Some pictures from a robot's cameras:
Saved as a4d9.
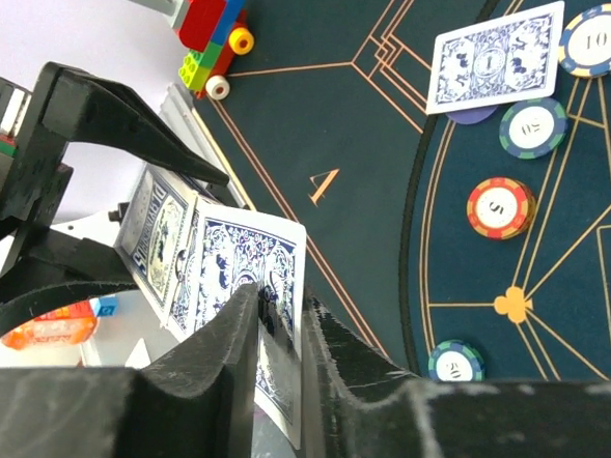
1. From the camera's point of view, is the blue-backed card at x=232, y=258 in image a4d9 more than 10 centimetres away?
Yes.
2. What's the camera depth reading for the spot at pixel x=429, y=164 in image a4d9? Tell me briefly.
Somewhere near 35.9 centimetres.
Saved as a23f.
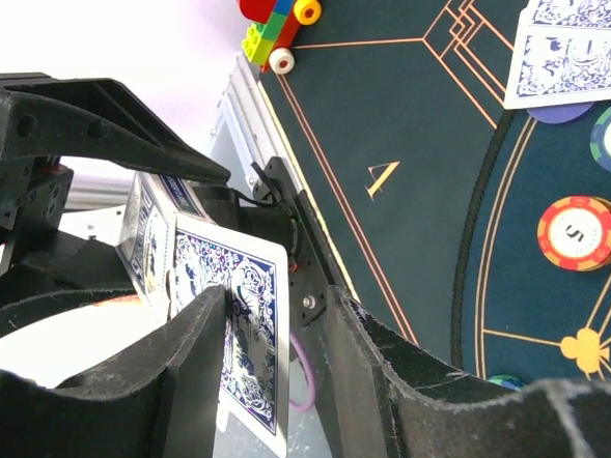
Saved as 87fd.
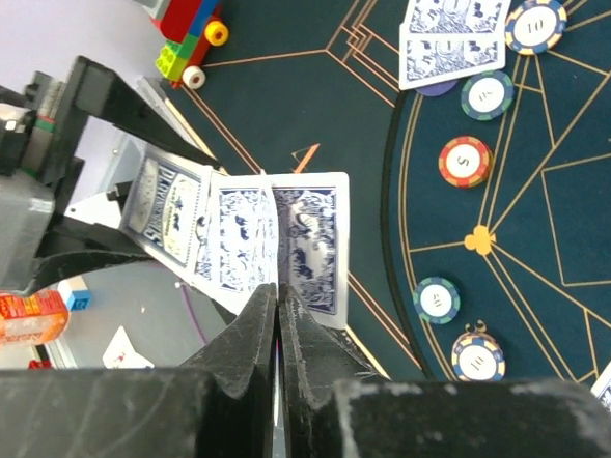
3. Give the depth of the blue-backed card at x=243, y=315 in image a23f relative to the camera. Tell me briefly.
Approximately 14.1 centimetres.
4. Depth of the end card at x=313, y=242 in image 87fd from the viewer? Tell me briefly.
It's roughly 16.8 centimetres from the lens.
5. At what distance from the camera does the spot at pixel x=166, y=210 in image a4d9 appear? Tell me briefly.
About 21.3 centimetres.
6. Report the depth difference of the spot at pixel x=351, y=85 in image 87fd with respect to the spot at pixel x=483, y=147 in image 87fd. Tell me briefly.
by 9.7 centimetres
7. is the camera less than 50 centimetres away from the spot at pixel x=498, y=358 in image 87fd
Yes.
